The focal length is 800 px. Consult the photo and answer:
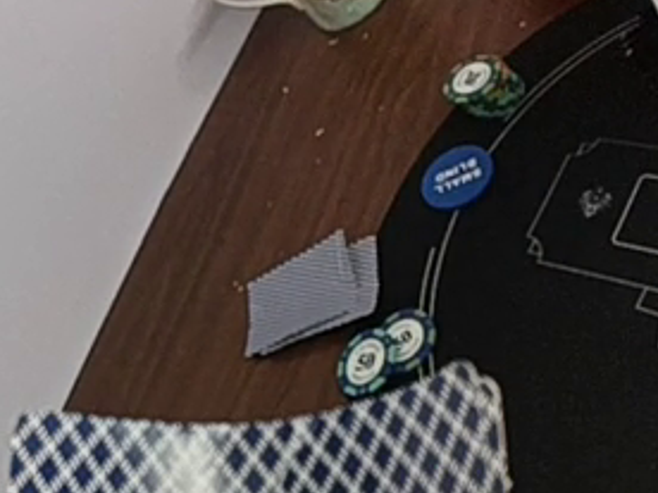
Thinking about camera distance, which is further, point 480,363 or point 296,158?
point 296,158

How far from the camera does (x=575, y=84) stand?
1.565ft

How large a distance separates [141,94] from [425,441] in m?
0.652

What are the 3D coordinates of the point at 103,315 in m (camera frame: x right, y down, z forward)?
(-0.188, 0.056, 0.650)

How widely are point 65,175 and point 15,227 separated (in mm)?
65

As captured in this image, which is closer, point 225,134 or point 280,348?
point 280,348

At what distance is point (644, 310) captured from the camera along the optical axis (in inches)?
14.29

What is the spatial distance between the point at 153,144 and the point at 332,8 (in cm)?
19.7

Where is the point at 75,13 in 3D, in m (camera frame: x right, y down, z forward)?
(-0.211, -0.206, 0.649)

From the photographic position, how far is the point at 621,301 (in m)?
0.374

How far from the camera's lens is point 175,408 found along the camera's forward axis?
1.703ft

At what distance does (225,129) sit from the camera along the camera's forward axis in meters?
0.698

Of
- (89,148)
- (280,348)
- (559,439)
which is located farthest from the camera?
(89,148)

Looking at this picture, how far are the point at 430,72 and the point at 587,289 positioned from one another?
23.9 cm

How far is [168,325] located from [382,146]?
0.203 meters

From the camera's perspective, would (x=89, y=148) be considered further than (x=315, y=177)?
Yes

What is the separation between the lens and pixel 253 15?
804 mm

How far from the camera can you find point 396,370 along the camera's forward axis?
1.390ft

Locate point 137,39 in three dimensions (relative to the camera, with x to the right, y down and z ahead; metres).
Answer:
(-0.168, -0.190, 0.695)

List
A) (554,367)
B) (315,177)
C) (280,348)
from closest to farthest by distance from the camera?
1. (554,367)
2. (280,348)
3. (315,177)

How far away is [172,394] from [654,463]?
0.327 meters

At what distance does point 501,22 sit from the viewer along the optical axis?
0.560 meters

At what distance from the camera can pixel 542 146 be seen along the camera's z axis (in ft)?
1.518
